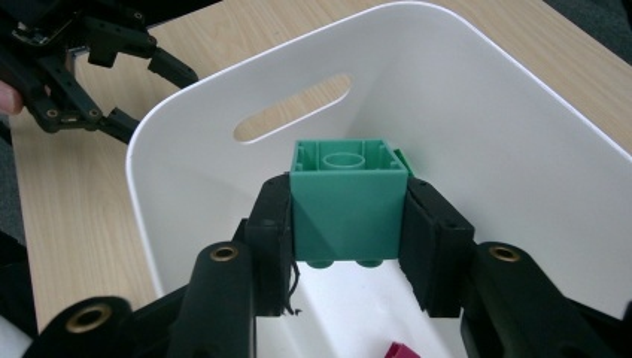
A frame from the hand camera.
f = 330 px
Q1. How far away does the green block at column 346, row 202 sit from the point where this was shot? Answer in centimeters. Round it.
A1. 9

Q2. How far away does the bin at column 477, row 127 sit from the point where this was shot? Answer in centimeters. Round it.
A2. 19

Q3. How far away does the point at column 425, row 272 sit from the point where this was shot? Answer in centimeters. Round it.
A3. 8

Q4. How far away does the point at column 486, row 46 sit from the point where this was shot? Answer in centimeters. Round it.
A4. 16

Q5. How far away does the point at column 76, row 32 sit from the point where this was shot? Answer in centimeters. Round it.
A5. 23

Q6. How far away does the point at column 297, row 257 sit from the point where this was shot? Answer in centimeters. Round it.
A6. 10

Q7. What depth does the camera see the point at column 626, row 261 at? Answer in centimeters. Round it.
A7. 15

